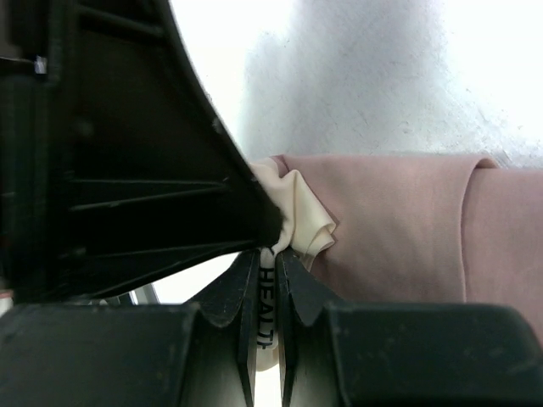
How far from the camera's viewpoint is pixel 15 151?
65 millimetres

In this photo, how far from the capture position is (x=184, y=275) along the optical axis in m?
0.218

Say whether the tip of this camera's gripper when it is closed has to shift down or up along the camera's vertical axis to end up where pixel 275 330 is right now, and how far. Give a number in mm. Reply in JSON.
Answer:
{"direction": "down", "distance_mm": 25}

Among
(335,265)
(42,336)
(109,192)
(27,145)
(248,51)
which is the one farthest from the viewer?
(248,51)

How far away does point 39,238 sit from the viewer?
0.240 ft

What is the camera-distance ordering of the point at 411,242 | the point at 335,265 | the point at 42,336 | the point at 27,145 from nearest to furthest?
the point at 42,336, the point at 27,145, the point at 411,242, the point at 335,265

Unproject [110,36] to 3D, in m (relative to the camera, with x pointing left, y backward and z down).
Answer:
(0.035, -0.073, -0.036)

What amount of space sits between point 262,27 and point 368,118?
0.072 metres

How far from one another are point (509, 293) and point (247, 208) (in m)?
0.083

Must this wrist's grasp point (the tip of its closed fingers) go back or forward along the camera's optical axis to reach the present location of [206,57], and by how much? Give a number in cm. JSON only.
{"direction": "forward", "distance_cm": 3.6}

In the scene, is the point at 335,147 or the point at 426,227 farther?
the point at 335,147

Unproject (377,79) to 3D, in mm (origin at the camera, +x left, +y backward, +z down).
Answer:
(-38, -117, -44)

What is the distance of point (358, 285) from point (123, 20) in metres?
0.109

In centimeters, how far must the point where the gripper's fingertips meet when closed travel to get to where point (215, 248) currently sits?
3.8

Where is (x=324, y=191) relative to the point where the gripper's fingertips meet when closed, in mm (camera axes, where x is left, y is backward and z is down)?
(-24, 18, -23)

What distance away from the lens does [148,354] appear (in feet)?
0.101

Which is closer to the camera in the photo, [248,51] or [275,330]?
[275,330]

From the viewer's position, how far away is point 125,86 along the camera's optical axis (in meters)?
0.079

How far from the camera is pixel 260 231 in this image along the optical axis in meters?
0.126

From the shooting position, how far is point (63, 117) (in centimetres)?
7.0

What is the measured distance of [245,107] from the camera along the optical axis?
0.544ft

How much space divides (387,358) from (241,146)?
0.148 m

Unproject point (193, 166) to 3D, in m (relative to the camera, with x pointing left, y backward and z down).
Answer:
(0.023, -0.099, -0.011)

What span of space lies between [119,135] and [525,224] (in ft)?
0.362

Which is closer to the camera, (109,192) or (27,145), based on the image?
(27,145)

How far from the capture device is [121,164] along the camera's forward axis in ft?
0.283
